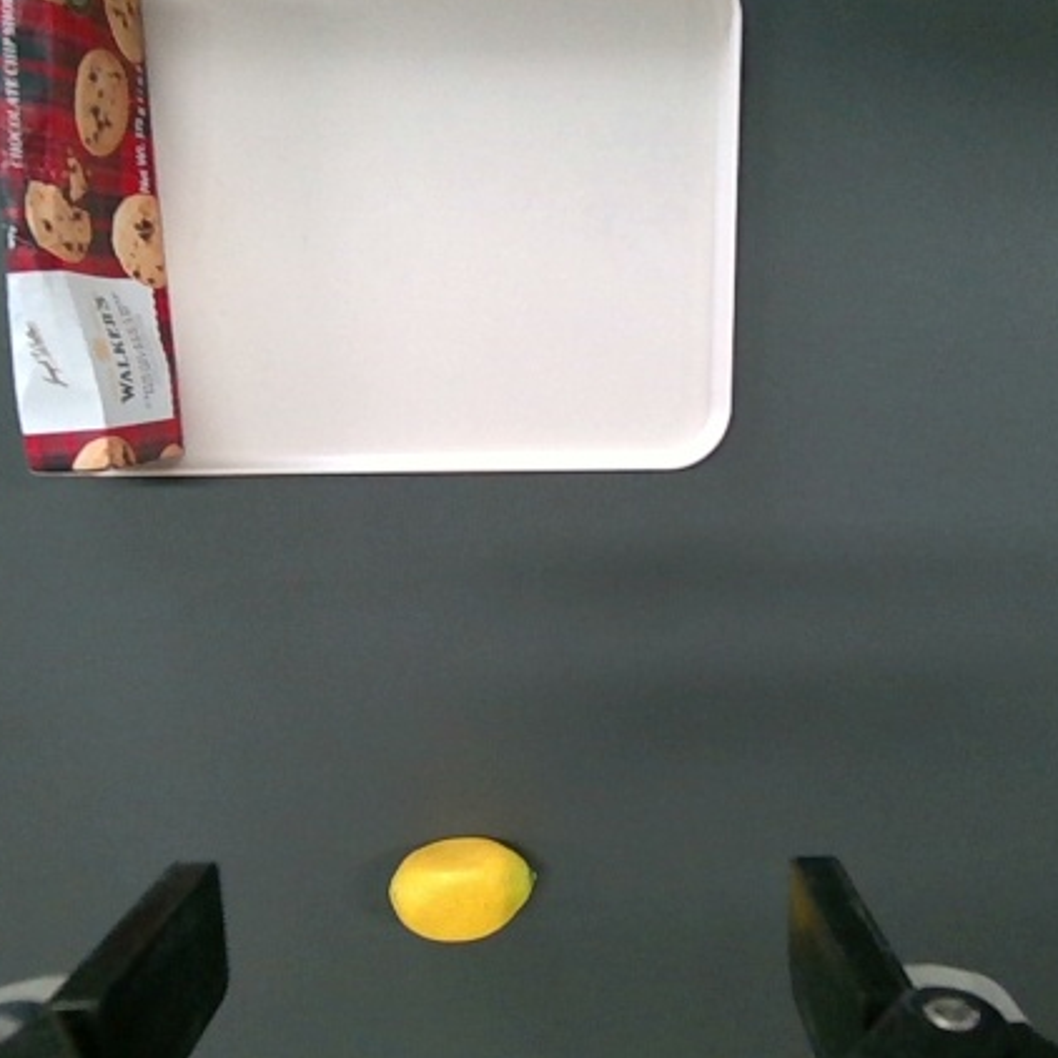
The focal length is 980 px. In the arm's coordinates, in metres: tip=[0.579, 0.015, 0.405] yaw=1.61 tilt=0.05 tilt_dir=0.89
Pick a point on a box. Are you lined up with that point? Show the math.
Box: at (76, 216)
Where the gripper would land: (519, 506)
Gap right in the image ≈ -0.205 m
Gap up in the image ≈ 0.152 m
Image right, in the arm's axes = (cos(yaw), sin(yaw)) = (cos(1.61), sin(1.61)) = (-0.039, 0.999)
Image up, in the arm's axes = (-sin(yaw), cos(yaw)) = (-0.999, -0.039)
Move = gap right × image right + gap up × image up = -0.205 × (-0.039, 0.999) + 0.152 × (-0.999, -0.039) = (-0.144, -0.211) m
Goal = tip + move = (0.579, 0.015) + (-0.144, -0.211) = (0.435, -0.196) m
Length of the move = √((-0.144)² + (-0.211)²) = 0.255 m
Lined up (within 0.02 m)? 0.255 ≥ 0.02, so no
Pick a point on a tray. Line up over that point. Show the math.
Tray: at (492, 216)
Where the gripper would land: (519, 506)
Gap right in the image ≈ -0.010 m
Gap up in the image ≈ 0.158 m
Image right, in the arm's axes = (cos(yaw), sin(yaw)) = (cos(1.61), sin(1.61)) = (-0.039, 0.999)
Image up, in the arm's axes = (-sin(yaw), cos(yaw)) = (-0.999, -0.039)
Move = gap right × image right + gap up × image up = -0.010 × (-0.039, 0.999) + 0.158 × (-0.999, -0.039) = (-0.157, -0.016) m
Goal = tip + move = (0.579, 0.015) + (-0.157, -0.016) = (0.422, -0.001) m
Length of the move = √((-0.157)² + (-0.016)²) = 0.158 m
Lined up before moving (within 0.02 m)? 0.158 ≥ 0.02, so no
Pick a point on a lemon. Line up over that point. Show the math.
Lemon: at (460, 886)
Where the gripper would land: (519, 506)
Gap right in the image ≈ -0.039 m
Gap up in the image ≈ -0.218 m
Image right, in the arm's axes = (cos(yaw), sin(yaw)) = (cos(1.61), sin(1.61)) = (-0.039, 0.999)
Image up, in the arm's axes = (-sin(yaw), cos(yaw)) = (-0.999, -0.039)
Move = gap right × image right + gap up × image up = -0.039 × (-0.039, 0.999) + (-0.218) × (-0.999, -0.039) = (0.219, -0.030) m
Goal = tip + move = (0.579, 0.015) + (0.219, -0.030) = (0.798, -0.015) m
Length of the move = √(0.219² + (-0.030)²) = 0.221 m
Lined up before moving (within 0.02 m)? 0.221 ≥ 0.02, so no
